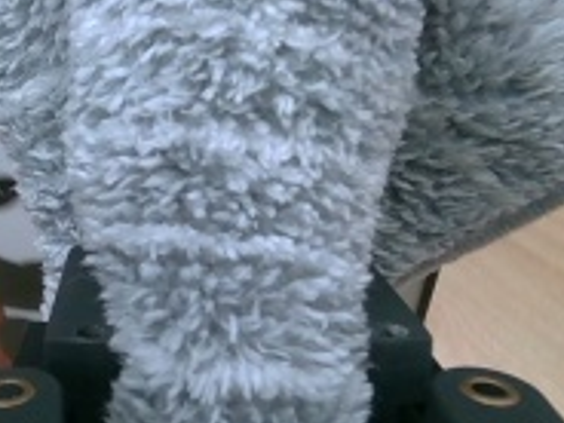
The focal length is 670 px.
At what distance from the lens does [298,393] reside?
0.230ft

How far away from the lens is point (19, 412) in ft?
0.21

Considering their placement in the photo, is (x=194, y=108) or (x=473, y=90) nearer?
(x=194, y=108)

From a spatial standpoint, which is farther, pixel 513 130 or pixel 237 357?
pixel 513 130

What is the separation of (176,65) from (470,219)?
52 millimetres

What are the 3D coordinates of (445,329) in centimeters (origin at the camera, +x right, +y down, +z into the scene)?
(6.5, 4.9, 28.7)

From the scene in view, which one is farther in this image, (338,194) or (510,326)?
(510,326)

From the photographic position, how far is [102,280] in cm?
7.5

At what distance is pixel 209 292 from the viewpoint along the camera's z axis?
71 millimetres

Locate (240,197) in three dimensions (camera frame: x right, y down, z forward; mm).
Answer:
(-5, -1, 72)

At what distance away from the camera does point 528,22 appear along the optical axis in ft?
0.29

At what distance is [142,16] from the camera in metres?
0.07

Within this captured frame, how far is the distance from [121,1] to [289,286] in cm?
3.6

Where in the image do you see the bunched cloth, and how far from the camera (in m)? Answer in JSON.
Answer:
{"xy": [243, 265], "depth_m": 0.071}

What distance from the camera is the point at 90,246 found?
0.249 feet

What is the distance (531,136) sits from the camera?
96 millimetres

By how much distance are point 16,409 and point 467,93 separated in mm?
68
